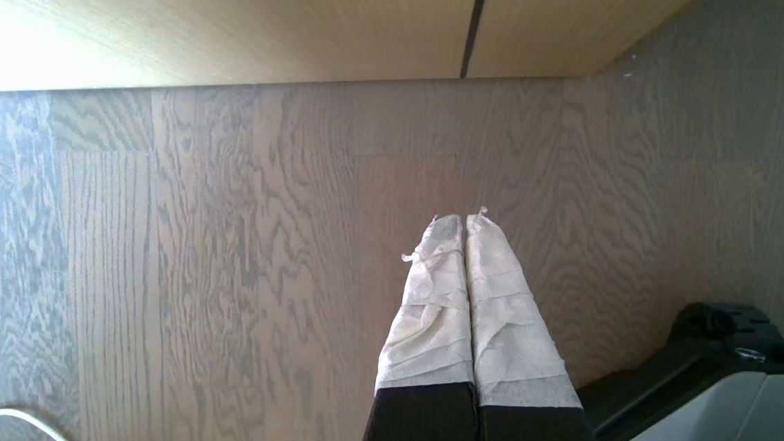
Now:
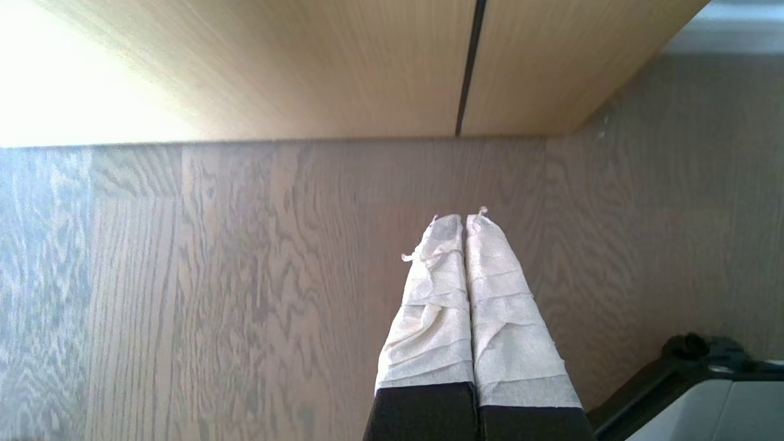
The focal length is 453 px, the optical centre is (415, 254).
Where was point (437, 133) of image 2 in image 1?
[439, 76]
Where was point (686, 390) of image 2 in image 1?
[713, 383]
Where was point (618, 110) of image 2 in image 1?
[648, 45]
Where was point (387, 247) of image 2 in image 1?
[384, 204]
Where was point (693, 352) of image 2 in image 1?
[718, 330]
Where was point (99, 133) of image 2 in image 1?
[51, 78]
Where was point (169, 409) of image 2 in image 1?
[162, 374]
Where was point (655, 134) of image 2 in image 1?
[689, 74]
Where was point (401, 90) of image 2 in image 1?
[396, 29]
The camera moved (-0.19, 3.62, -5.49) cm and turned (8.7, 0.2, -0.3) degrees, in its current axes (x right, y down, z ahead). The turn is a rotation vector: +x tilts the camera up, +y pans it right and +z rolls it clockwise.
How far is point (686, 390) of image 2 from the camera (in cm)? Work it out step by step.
Match in image 1: (713, 383)
Lens distortion: small
Without the rotation = (713, 383) rotated by (-8.7, -0.2, 0.3) degrees = (727, 463)
Parallax in y = 463 - 390 = 73 px
Pixels from centre = 463 - 254 = 209 px
Depth = (focal length * move down - pixels from centre * move ahead) / parallax = (453 * 3.62 - 209 * (-5.49)) / 73 = (1639.86 - (-1147.41)) / 73 = 2787.27 / 73 = 38.2 cm
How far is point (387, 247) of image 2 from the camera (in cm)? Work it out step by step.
Match in image 1: (384, 204)
Lens distortion: small
Without the rotation = (384, 204) rotated by (-8.7, -0.2, 0.3) degrees = (383, 273)
Parallax in y = 273 - 247 = 26 px
Pixels from centre = 273 - 254 = 19 px
Depth = (focal length * move down - pixels from centre * move ahead) / parallax = (453 * 3.62 - 19 * (-5.49)) / 26 = (1639.86 - (-104.31)) / 26 = 1744.17 / 26 = 67.1 cm
